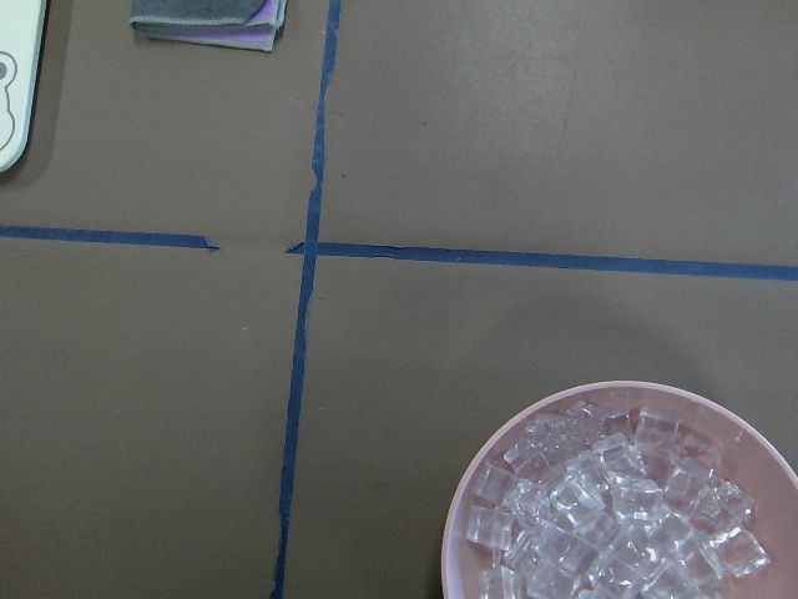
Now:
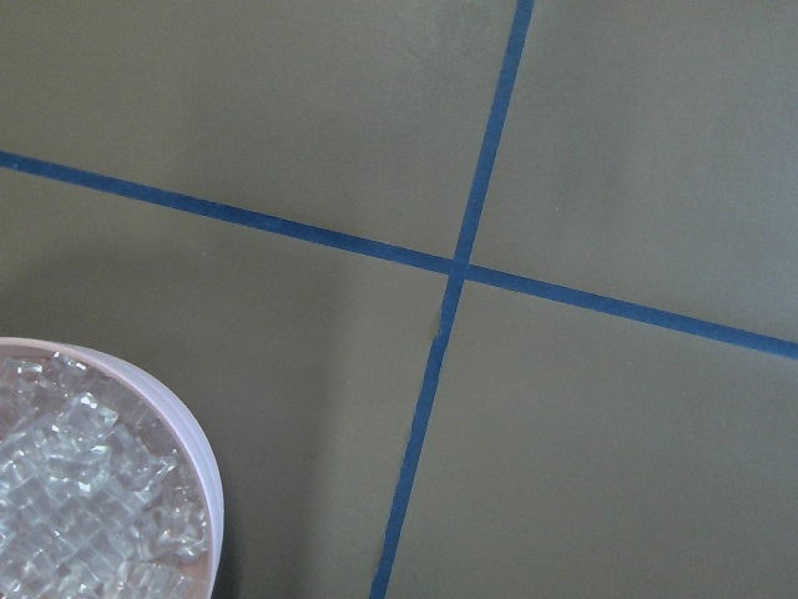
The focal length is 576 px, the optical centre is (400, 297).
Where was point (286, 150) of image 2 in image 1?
[695, 203]
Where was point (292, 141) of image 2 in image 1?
[699, 195]
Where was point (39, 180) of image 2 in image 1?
[482, 266]
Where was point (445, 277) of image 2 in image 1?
out of view
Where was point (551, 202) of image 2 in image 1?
out of view
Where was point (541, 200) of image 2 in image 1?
out of view
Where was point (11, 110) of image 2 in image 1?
[449, 213]
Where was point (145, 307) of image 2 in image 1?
[595, 360]
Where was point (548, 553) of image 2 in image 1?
out of view
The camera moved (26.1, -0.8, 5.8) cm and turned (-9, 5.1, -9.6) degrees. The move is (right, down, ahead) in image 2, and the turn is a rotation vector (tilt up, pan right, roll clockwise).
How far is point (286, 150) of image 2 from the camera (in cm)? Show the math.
Match in image 1: (695, 203)
Lens distortion: small
Without the rotation = (695, 203) rotated by (9, -5.1, 9.6) degrees = (660, 160)
Parallax in x = 660 - 286 = 374 px
Pixels from centre = 660 - 400 = 260 px
Depth = (focal length · move right - pixels from centre · move ahead) / parallax = (576 · 26.1 - 260 · 5.8) / 374 = (15033.6 - 1508) / 374 = 13525.6 / 374 = 36.2 cm
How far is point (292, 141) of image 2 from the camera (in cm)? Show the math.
Match in image 1: (699, 195)
Lens distortion: small
Without the rotation = (699, 195) rotated by (9, -5.1, 9.6) degrees = (665, 153)
Parallax in x = 665 - 292 = 373 px
Pixels from centre = 665 - 400 = 265 px
Depth = (focal length · move right - pixels from centre · move ahead) / parallax = (576 · 26.1 - 265 · 5.8) / 373 = (15033.6 - 1537) / 373 = 13496.6 / 373 = 36.2 cm
